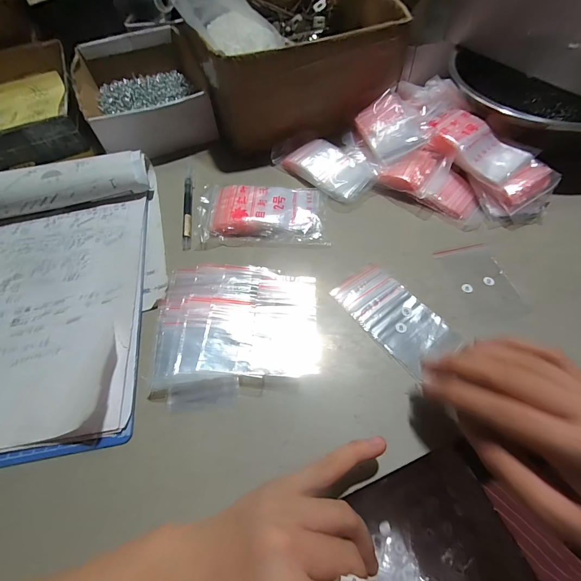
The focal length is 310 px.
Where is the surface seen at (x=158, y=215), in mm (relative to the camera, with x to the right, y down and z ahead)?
(-162, -92, 383)

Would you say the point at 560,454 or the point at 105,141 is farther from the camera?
the point at 105,141

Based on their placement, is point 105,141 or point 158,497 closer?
point 158,497

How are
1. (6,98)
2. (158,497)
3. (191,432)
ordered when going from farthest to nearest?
(6,98) > (191,432) > (158,497)

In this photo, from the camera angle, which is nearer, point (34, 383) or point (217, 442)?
point (217, 442)

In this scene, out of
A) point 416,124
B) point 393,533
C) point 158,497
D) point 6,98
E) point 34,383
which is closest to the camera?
point 158,497

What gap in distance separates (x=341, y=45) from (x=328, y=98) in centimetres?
5.6

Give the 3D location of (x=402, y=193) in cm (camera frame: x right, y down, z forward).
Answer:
(13.6, -11.8, 37.9)

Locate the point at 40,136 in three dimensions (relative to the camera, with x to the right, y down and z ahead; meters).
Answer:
(-0.309, -0.191, 0.387)

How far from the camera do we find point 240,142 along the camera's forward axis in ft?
1.346

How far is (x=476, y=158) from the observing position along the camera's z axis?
354 millimetres

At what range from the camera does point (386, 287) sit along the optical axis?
0.311 meters

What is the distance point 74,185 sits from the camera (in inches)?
14.44

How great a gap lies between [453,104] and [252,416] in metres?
0.439

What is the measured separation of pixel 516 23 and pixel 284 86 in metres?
0.294

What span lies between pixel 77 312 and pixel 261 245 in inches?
8.00

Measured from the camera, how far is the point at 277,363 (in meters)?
0.283

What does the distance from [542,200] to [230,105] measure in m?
0.383

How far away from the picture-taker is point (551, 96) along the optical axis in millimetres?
450

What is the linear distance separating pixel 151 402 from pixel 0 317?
0.650ft

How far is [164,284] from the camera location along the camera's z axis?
0.332 metres

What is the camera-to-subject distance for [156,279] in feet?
1.109

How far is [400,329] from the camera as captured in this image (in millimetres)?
292
